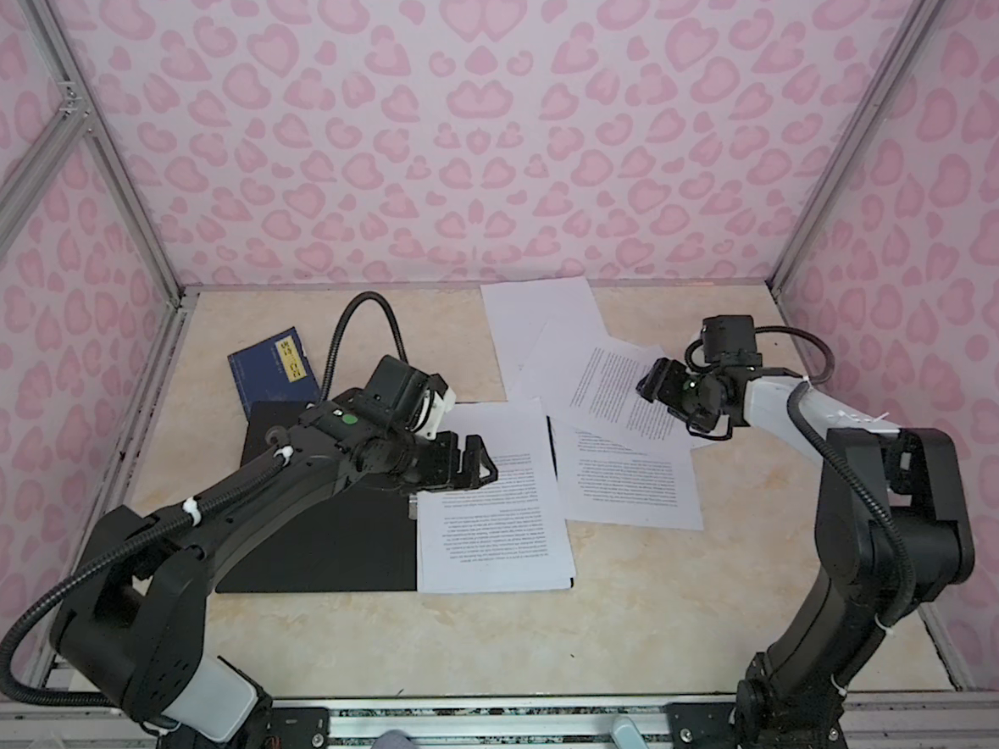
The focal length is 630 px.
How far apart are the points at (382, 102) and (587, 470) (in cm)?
65.3
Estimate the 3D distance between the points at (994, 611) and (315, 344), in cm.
104.5
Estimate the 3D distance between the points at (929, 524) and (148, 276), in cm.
120.2
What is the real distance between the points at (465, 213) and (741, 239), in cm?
52.3
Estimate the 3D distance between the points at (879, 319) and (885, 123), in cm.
30.0
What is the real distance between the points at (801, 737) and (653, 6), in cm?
91.9
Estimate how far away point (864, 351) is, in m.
1.04
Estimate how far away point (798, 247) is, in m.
1.18
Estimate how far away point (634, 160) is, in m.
1.06
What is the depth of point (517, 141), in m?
1.04
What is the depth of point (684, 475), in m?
0.97
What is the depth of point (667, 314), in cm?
119.9
